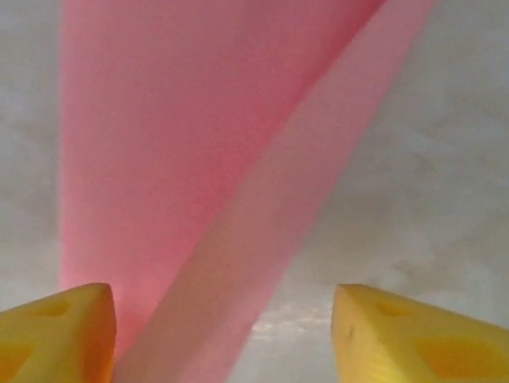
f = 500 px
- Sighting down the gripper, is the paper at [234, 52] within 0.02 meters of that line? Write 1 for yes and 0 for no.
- 0
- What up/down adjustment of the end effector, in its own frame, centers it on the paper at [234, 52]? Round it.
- Move 4 centimeters up.
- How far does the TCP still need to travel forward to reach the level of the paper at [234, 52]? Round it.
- Around 4 centimeters forward.
